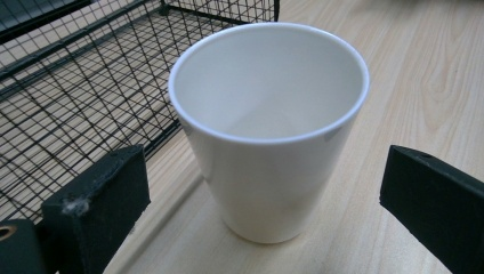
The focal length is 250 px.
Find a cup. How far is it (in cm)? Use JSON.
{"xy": [268, 142], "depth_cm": 6.9}
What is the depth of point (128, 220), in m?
0.07
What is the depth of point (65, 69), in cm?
29.5
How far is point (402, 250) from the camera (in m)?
0.14
